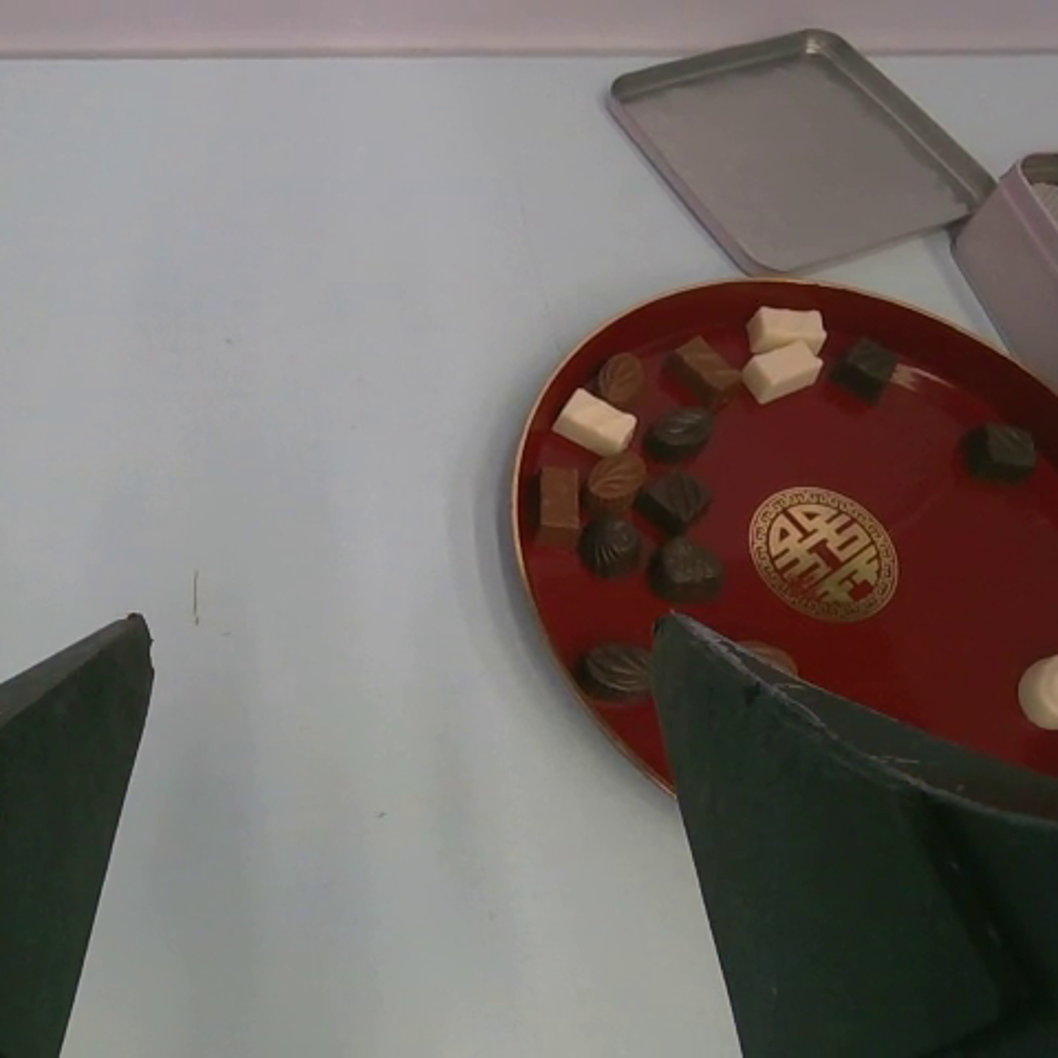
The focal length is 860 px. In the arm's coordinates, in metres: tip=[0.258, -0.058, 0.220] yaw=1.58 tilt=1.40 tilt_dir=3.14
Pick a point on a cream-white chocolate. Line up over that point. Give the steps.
Cream-white chocolate: pixel (589, 419)
Where the gripper would land: (386, 850)
Offset right in the picture ≈ 0.098 m
Offset up in the picture ≈ 0.195 m
Picture right, in the arm's axes = (cos(yaw), sin(yaw)) = (cos(1.58), sin(1.58)) = (-0.009, 1.000)
Picture up, in the arm's axes = (-sin(yaw), cos(yaw)) = (-1.000, -0.009)
Move = offset right × picture right + offset up × picture up = 0.098 × (-0.009, 1.000) + 0.195 × (-1.000, -0.009) = (-0.196, 0.096) m
Target = tip + move = (0.258, -0.058) + (-0.196, 0.096) = (0.062, 0.038) m
Length of the move = √((-0.196)² + 0.096²) = 0.218 m
Lined up to begin with (within 0.02 m)? 0.218 ≥ 0.02, so no
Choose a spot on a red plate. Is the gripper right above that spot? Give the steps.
Red plate: pixel (997, 567)
Where the gripper would land: (386, 850)
Offset right in the picture ≈ 0.288 m
Offset up in the picture ≈ 0.124 m
Picture right, in the arm's axes = (cos(yaw), sin(yaw)) = (cos(1.58), sin(1.58)) = (-0.009, 1.000)
Picture up, in the arm's axes = (-sin(yaw), cos(yaw)) = (-1.000, -0.009)
Move = offset right × picture right + offset up × picture up = 0.288 × (-0.009, 1.000) + 0.124 × (-1.000, -0.009) = (-0.127, 0.287) m
Target = tip + move = (0.258, -0.058) + (-0.127, 0.287) = (0.131, 0.229) m
Length of the move = √((-0.127)² + 0.287²) = 0.314 m
Lined up (within 0.02 m)? 0.314 ≥ 0.02, so no
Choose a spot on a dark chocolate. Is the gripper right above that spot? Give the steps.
Dark chocolate: pixel (1001, 452)
Where the gripper would land: (386, 850)
Offset right in the picture ≈ 0.299 m
Offset up in the picture ≈ 0.179 m
Picture right, in the arm's axes = (cos(yaw), sin(yaw)) = (cos(1.58), sin(1.58)) = (-0.009, 1.000)
Picture up, in the arm's axes = (-sin(yaw), cos(yaw)) = (-1.000, -0.009)
Move = offset right × picture right + offset up × picture up = 0.299 × (-0.009, 1.000) + 0.179 × (-1.000, -0.009) = (-0.182, 0.297) m
Target = tip + move = (0.258, -0.058) + (-0.182, 0.297) = (0.076, 0.239) m
Length of the move = √((-0.182)² + 0.297²) = 0.348 m
Lined up (within 0.02 m)? 0.348 ≥ 0.02, so no
